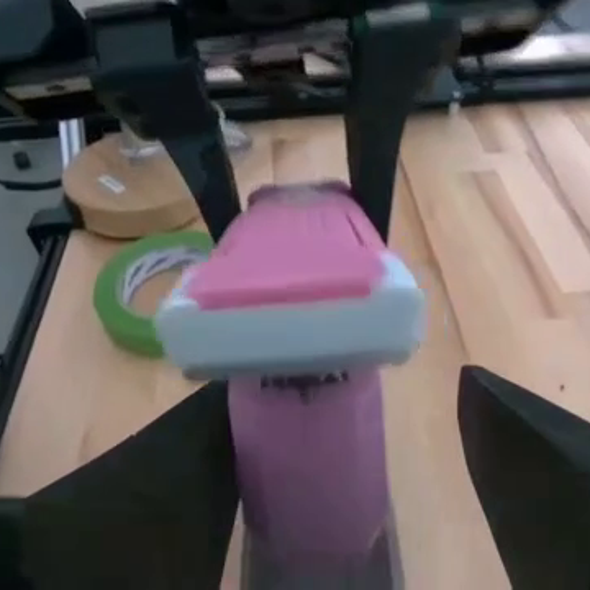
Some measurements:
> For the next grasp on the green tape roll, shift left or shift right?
left
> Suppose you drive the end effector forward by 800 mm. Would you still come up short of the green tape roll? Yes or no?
no
